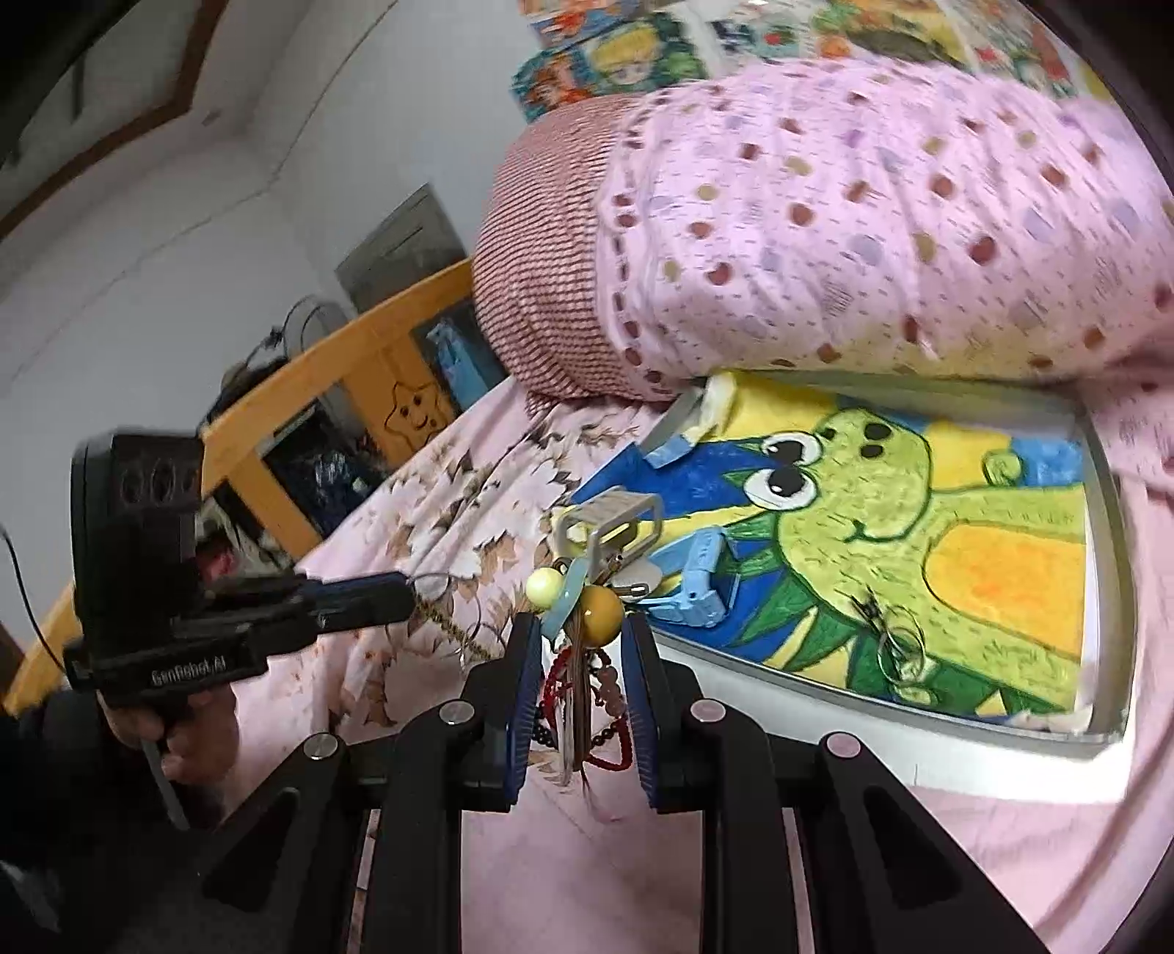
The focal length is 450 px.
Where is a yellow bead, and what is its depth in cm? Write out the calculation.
Location: (601, 604)
Edges: (601, 586), (601, 647)
Apparent span = 647 − 586 = 61 px
Actual span ≈ 1.8 cm
Depth = focal length × actual span ÷ apparent span = 450 × 1.8 ÷ 61 = 13.3 cm
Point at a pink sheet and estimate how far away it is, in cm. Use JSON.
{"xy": [569, 872], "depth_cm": 16.0}
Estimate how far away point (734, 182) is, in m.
0.261
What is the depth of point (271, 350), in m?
1.566
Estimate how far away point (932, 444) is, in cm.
24.7
